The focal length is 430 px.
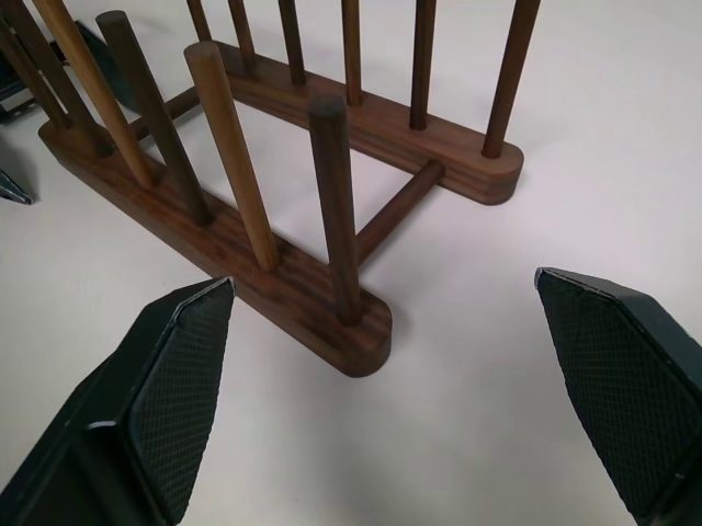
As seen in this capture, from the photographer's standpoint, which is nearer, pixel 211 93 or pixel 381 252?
pixel 211 93

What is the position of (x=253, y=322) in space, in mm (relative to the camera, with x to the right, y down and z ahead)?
(-37, 24, 174)

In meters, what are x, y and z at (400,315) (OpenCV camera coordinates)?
(0.022, 0.021, 0.170)

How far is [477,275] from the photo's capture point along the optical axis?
0.581ft

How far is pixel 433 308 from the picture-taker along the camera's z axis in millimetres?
170

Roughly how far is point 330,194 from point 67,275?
15.5 centimetres

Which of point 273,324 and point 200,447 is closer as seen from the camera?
point 200,447

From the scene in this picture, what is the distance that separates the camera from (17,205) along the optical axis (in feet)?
0.744

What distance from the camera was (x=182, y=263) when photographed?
0.645ft

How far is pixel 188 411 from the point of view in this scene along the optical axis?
7.3 cm

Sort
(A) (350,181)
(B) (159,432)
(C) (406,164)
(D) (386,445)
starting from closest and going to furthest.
(B) (159,432) < (A) (350,181) < (D) (386,445) < (C) (406,164)

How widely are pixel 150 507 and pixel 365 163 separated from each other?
0.617 feet

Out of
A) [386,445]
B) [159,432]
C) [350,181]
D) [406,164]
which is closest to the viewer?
[159,432]

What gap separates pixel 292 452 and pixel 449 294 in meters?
0.083

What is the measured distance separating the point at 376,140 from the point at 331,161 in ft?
0.420

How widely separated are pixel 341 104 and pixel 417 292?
97 mm

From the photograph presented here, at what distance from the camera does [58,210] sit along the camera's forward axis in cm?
22.3

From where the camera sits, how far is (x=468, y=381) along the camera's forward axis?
0.492 feet

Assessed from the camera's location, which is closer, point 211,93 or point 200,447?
point 200,447

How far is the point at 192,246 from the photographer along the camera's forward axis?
0.179 meters

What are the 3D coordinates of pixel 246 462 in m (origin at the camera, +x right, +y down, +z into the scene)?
(-0.032, 0.065, 0.138)

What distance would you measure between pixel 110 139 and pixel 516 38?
0.192 m

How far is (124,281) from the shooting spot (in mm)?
191
